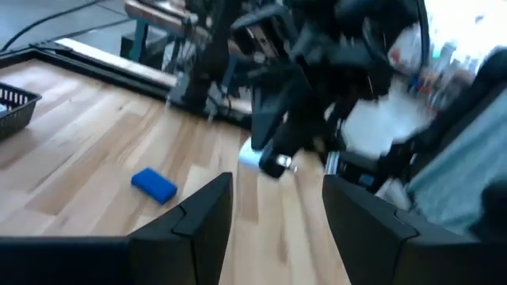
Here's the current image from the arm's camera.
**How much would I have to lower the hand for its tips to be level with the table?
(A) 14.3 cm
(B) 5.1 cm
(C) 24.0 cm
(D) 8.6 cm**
C

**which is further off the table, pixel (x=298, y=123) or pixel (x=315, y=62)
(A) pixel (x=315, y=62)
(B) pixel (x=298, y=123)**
A

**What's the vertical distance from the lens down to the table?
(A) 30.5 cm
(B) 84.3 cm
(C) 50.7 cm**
A

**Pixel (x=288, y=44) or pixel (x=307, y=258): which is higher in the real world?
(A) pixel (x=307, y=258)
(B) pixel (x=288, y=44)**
B

